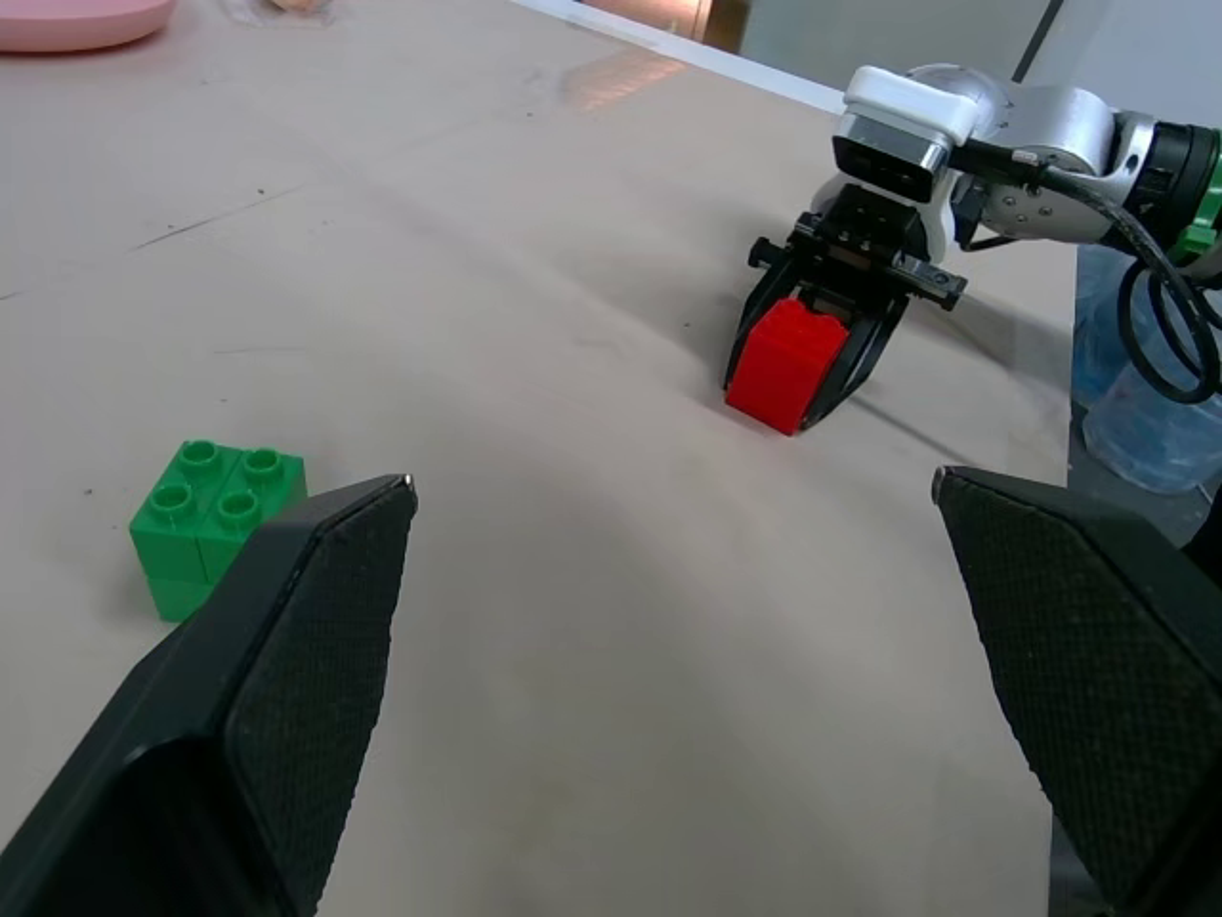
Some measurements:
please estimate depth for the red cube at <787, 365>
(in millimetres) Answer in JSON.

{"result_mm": 290}

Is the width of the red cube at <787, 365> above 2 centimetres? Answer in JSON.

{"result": true}

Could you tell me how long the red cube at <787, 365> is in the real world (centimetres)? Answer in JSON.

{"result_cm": 4.7}

